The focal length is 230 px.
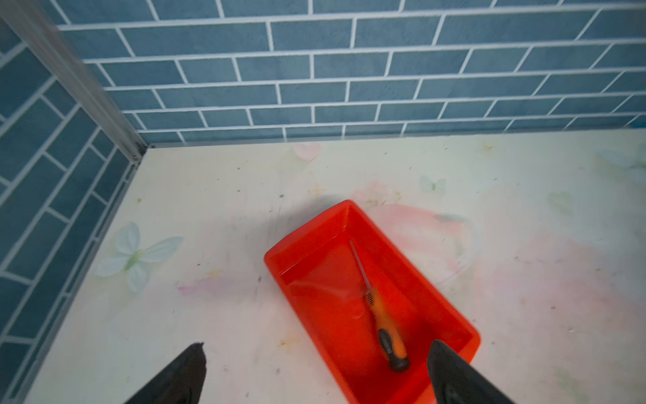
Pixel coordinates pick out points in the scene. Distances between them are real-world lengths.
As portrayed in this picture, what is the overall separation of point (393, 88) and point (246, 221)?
33.2 cm

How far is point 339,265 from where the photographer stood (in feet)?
1.023

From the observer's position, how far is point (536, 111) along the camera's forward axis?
45.0 cm

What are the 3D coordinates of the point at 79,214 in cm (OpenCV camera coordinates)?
(-38.9, -0.6, 37.2)

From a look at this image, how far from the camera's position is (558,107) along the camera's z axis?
0.444 meters

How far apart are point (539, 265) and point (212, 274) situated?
456 millimetres

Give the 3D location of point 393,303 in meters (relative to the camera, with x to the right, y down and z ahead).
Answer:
(0.098, 0.101, 0.285)

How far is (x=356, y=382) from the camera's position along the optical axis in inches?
9.61

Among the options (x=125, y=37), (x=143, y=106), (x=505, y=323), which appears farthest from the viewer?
(x=143, y=106)

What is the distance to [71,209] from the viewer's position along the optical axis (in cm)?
36.1

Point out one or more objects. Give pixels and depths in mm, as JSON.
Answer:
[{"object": "screwdriver", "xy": [375, 307], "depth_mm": 270}, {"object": "bin", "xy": [305, 230], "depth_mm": 276}]

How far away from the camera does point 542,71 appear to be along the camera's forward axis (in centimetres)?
38.6

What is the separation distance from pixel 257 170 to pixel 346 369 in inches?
12.46

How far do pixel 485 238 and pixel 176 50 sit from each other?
0.537 m

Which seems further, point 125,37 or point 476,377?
point 125,37

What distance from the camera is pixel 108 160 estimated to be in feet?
1.410

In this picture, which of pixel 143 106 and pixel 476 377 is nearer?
pixel 476 377

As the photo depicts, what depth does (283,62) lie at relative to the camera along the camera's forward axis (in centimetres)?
36.3
